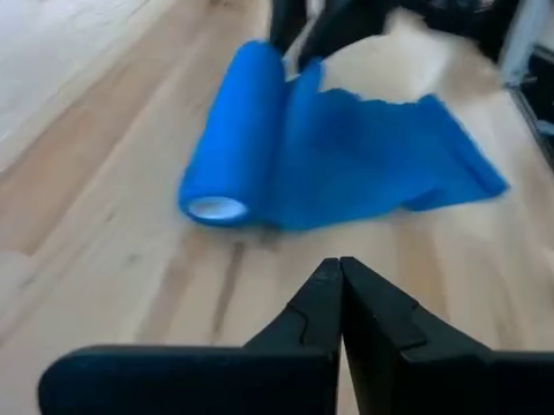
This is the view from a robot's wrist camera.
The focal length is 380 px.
- The roll located at column 230, row 161: how far in front of the fingers, along the direction the hand points? Use centimeters.
- approx. 5.8 cm
- Horizontal alignment with the roll located at column 230, row 161 requires moving which way, left or right?
- left
- Which direction along the image's vertical axis must the gripper shift to point at the roll located at column 230, row 161?
- up
